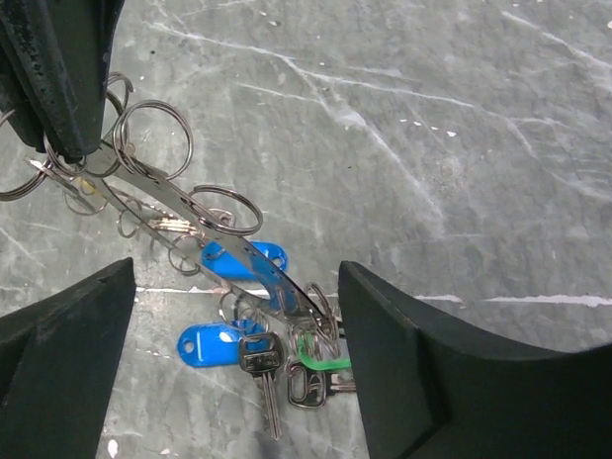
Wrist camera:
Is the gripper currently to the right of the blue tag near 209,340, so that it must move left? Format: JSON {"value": true}
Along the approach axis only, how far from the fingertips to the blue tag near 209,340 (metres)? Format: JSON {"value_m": 0.018}
